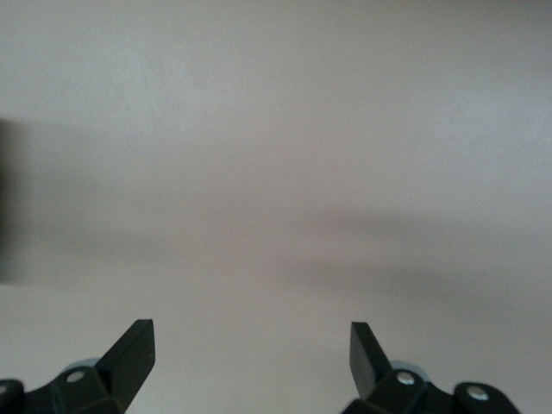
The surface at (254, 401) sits 54 centimetres from the camera.
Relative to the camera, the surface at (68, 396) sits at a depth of 10 centimetres.
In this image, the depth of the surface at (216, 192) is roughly 48 centimetres.
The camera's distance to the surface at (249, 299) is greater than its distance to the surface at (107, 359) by 39 centimetres.
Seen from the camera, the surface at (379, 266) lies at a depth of 49 centimetres.
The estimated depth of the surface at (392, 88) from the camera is 44 centimetres.
